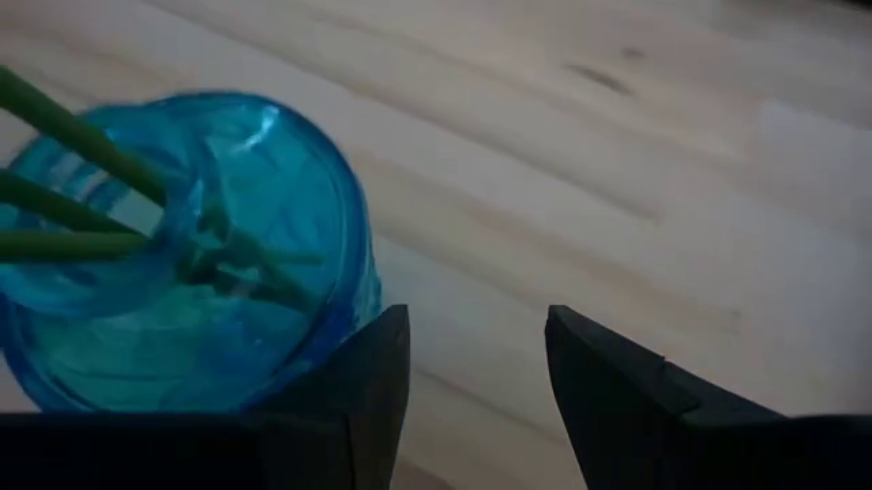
### What distance lies between the blue vase located at 113,362 and the tips of the gripper in inches?
3.0 inches from the fingertips.

